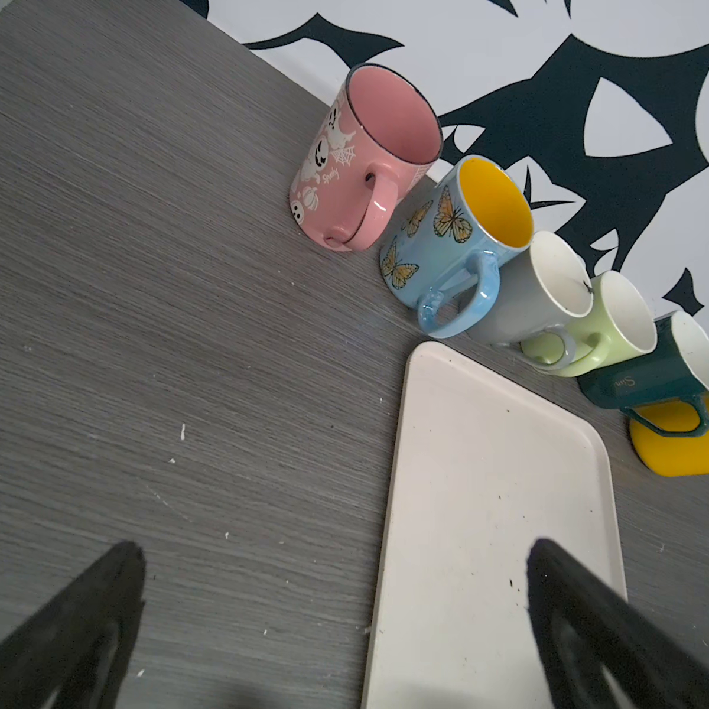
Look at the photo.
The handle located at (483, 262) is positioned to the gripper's right.
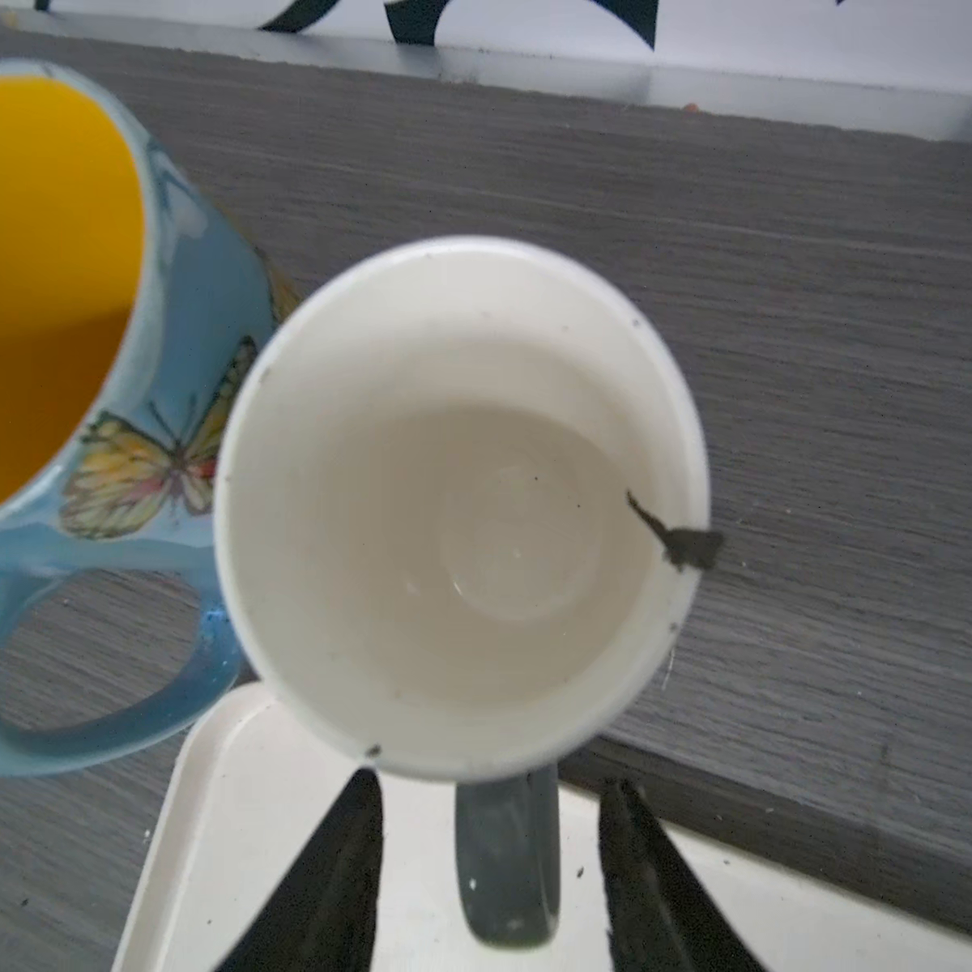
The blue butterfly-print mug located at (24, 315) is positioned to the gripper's left.
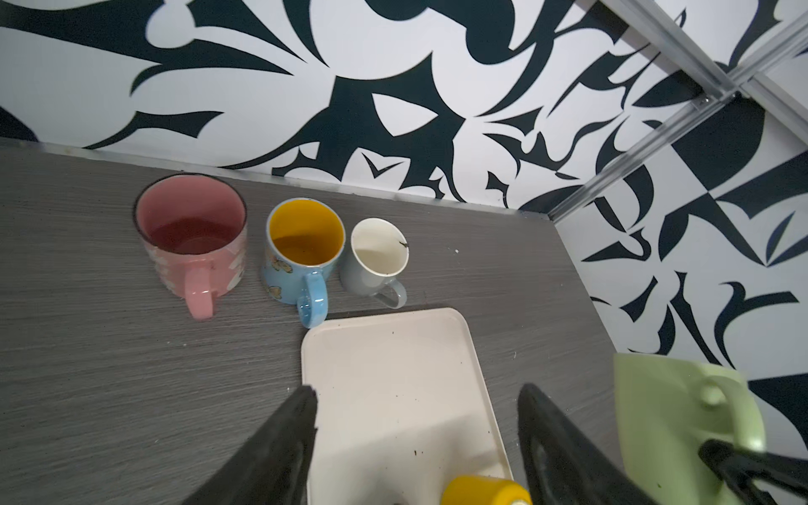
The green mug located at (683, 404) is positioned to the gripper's right.
